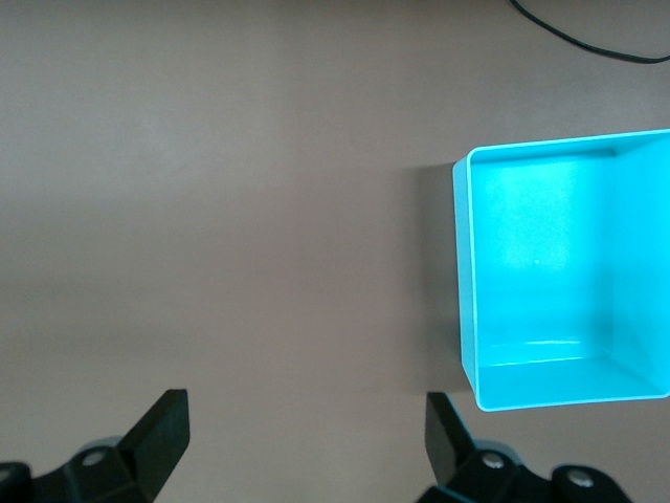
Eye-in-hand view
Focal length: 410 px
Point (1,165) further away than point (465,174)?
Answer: Yes
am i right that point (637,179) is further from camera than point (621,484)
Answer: No
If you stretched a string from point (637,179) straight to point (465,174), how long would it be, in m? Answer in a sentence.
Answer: Taking depth into account, point (637,179) and point (465,174) are 0.238 metres apart.
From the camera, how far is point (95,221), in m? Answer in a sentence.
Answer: In camera coordinates, point (95,221) has a depth of 0.562 metres.
